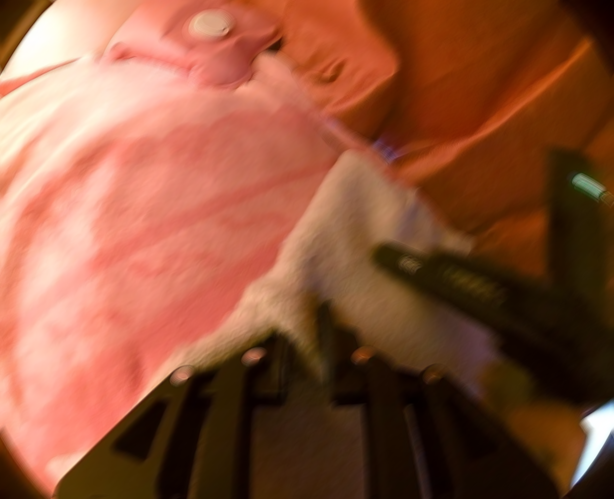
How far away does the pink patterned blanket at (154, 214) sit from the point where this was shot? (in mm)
Approximately 117 mm.
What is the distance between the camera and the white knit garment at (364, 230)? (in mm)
Approximately 168 mm.
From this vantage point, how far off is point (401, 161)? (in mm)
Approximately 273 mm.
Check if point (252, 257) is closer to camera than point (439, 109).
Yes.
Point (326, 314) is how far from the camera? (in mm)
Approximately 109 mm.
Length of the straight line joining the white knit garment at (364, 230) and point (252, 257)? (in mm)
Approximately 83 mm.
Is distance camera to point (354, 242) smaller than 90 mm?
No.
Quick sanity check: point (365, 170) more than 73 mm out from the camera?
Yes.
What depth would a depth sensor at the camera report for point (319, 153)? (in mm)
Approximately 244 mm.
